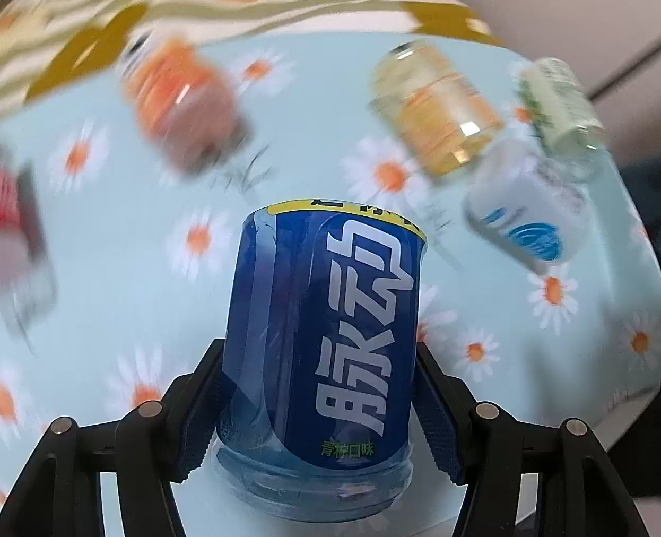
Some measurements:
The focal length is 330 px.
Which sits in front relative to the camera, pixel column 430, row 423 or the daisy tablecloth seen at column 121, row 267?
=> Pixel column 430, row 423
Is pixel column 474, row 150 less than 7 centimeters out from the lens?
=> No
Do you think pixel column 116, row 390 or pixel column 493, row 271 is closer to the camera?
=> Pixel column 116, row 390
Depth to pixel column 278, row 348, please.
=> 7.8 centimeters
